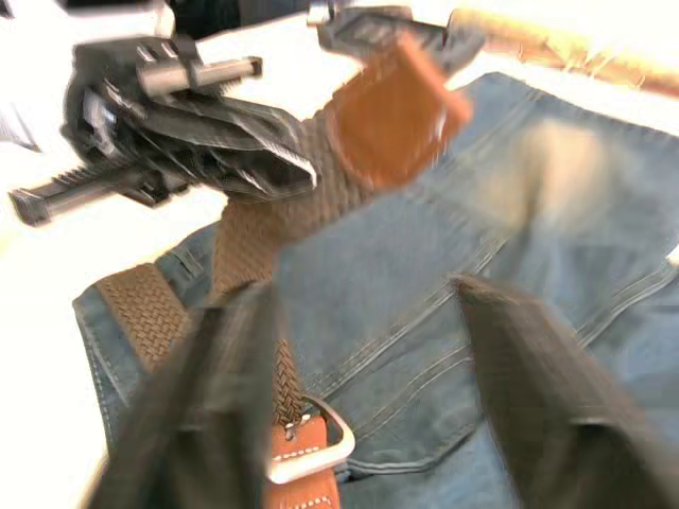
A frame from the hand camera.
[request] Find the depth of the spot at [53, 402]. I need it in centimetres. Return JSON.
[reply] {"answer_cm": 25.4}
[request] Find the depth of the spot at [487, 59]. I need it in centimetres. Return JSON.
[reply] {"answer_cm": 52.8}
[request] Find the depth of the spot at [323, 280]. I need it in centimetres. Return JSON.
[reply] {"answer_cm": 29.2}
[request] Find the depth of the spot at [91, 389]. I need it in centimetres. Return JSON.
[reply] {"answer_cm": 25.9}
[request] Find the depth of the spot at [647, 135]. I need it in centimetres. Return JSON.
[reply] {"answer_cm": 37.8}
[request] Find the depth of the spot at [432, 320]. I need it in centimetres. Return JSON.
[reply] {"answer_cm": 26.0}
